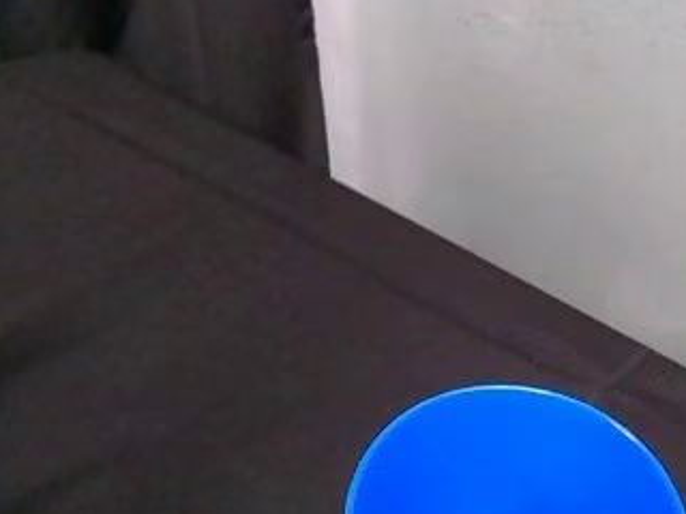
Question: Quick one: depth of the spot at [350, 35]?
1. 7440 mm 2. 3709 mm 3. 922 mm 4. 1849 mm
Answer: 3

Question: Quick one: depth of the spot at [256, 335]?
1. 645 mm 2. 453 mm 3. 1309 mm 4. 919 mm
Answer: 2

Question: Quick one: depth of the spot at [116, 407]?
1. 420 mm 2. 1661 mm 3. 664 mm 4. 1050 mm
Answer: 1

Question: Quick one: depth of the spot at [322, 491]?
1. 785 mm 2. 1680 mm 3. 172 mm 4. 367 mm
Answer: 4

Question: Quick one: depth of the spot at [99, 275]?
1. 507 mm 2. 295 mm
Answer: 1

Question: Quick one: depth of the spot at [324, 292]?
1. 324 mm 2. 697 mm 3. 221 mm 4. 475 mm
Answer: 4

